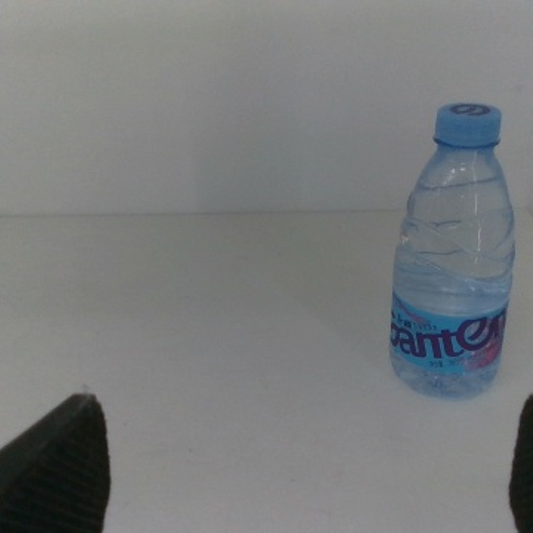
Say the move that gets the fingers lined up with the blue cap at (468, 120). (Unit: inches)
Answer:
Right 3.5 inches, up 1.0 inches.
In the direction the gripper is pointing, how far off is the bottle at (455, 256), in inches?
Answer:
About 9.5 inches.
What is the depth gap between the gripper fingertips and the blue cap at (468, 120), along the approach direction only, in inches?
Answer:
About 9.5 inches.
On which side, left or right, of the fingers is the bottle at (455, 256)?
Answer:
Right.
